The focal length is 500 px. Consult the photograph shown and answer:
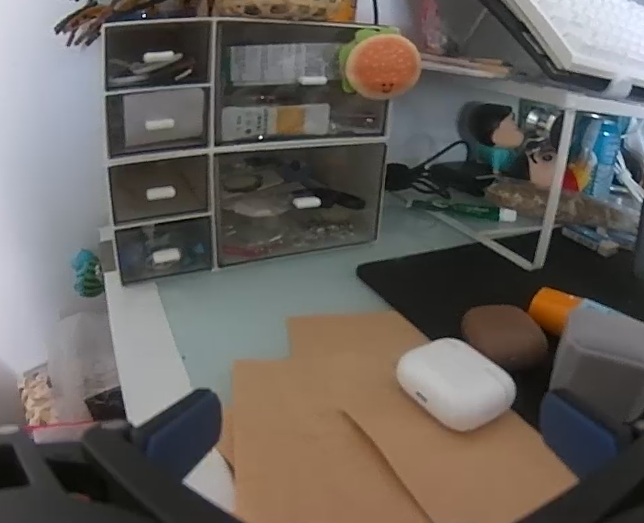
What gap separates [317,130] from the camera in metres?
0.37

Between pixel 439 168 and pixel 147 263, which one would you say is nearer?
pixel 147 263

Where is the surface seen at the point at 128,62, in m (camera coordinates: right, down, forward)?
(-0.128, -0.128, 0.287)

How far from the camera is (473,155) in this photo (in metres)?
0.62

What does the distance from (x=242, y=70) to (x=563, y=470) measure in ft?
1.03

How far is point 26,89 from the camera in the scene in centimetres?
38.4

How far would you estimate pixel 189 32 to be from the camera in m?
0.30

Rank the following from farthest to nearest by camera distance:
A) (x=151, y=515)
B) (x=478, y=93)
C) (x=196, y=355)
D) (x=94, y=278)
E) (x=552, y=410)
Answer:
(x=478, y=93), (x=94, y=278), (x=196, y=355), (x=552, y=410), (x=151, y=515)

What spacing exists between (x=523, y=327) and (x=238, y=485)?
17.7 centimetres

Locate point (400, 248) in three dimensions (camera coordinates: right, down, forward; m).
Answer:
(0.068, -0.011, 0.424)

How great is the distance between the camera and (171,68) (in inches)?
11.88

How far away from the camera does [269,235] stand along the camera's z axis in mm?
386

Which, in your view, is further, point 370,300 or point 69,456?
point 370,300

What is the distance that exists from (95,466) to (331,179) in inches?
13.13

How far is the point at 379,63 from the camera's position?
332 mm

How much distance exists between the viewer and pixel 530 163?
0.54 meters

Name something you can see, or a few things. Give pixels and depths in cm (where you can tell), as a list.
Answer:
- grey cube box [606, 362]: 21.1 cm
- white earbud case [454, 382]: 22.7 cm
- white-framed drawer organiser [243, 144]: 34.4 cm
- orange cap [558, 304]

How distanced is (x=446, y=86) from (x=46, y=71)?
460 millimetres
